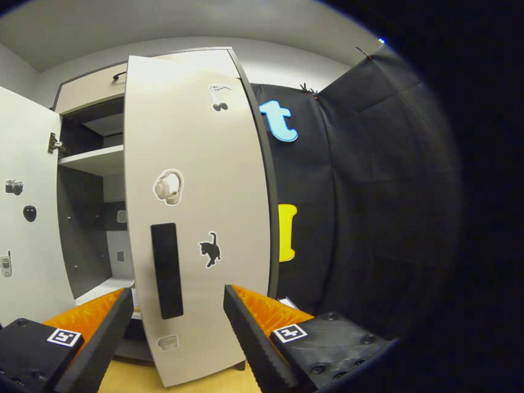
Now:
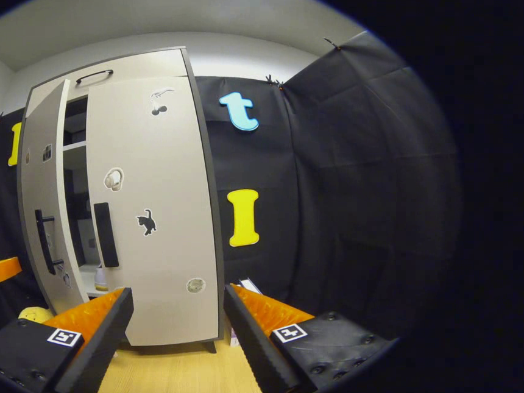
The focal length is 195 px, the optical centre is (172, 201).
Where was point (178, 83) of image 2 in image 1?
[231, 81]
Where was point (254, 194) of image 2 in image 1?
[293, 209]
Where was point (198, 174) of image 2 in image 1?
[260, 189]
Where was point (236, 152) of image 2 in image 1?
[275, 164]
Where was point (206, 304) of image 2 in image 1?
hidden
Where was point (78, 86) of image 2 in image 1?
[115, 82]
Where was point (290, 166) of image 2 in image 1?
[327, 180]
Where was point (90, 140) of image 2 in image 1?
[130, 142]
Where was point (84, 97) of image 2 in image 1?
[121, 95]
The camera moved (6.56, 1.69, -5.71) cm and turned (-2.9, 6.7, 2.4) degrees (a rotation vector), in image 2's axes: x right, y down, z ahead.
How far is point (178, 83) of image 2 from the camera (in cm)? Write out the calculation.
Same point in image 1: (231, 81)
Lens distortion: too large to triangulate
Depth ≈ 40.6 cm
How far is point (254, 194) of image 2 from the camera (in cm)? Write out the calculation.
Same point in image 1: (293, 209)
Lens distortion: too large to triangulate
Depth ≈ 95.4 cm
